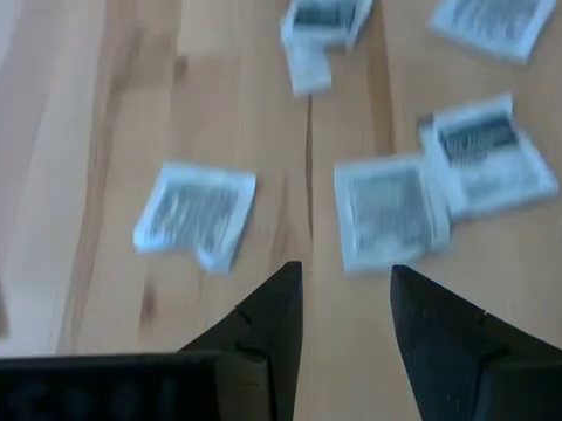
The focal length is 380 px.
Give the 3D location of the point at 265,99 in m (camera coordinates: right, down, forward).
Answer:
(-0.009, -0.063, 0.219)

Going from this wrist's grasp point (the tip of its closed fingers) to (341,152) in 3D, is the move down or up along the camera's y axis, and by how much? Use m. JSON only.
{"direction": "up", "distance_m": 0.050}

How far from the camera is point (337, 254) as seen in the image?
180 millimetres

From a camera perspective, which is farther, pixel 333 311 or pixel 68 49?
pixel 68 49

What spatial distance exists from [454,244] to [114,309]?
17.0 cm

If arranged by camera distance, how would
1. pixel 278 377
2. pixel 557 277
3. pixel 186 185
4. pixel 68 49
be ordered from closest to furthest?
1. pixel 278 377
2. pixel 557 277
3. pixel 186 185
4. pixel 68 49

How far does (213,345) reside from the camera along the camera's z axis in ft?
0.204

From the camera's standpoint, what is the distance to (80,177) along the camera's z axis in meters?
0.233

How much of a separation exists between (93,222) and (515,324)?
0.716ft

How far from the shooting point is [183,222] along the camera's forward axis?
0.204m

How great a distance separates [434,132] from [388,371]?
0.383 ft

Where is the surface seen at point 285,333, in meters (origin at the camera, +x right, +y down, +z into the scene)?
(0.001, 0.025, 0.075)

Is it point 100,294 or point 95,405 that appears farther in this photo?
point 100,294

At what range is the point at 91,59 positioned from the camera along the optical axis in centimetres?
26.4

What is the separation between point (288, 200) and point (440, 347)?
13.1 centimetres

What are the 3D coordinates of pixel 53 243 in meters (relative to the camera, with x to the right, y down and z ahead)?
(-0.126, 0.019, 0.221)

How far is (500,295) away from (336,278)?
0.236ft

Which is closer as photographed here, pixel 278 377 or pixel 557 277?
pixel 278 377

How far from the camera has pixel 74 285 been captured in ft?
0.687

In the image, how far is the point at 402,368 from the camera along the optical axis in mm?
156

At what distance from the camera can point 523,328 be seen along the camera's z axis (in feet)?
0.489

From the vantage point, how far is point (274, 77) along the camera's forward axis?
0.732ft

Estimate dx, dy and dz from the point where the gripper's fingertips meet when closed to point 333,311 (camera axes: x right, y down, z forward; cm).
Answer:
(0.4, 2.6, 6.4)

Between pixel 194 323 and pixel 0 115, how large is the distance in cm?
20.1

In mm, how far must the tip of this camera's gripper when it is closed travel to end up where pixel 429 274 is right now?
75

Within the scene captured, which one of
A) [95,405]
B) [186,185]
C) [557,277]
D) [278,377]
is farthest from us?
[186,185]

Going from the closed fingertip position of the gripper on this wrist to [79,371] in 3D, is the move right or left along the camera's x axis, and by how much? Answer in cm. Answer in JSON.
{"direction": "left", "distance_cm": 3.9}
